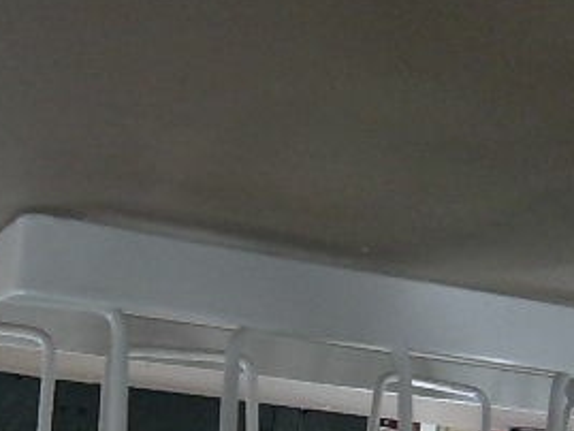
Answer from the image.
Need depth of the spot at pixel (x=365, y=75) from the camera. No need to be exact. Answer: Approx. 4 inches
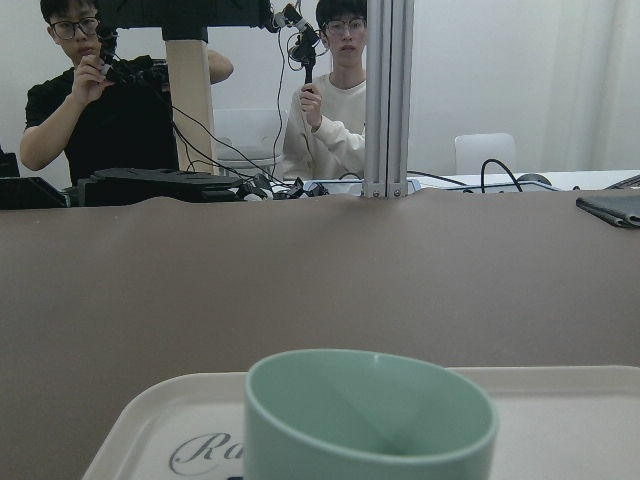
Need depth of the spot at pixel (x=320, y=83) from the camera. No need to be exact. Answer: Approx. 67 inches
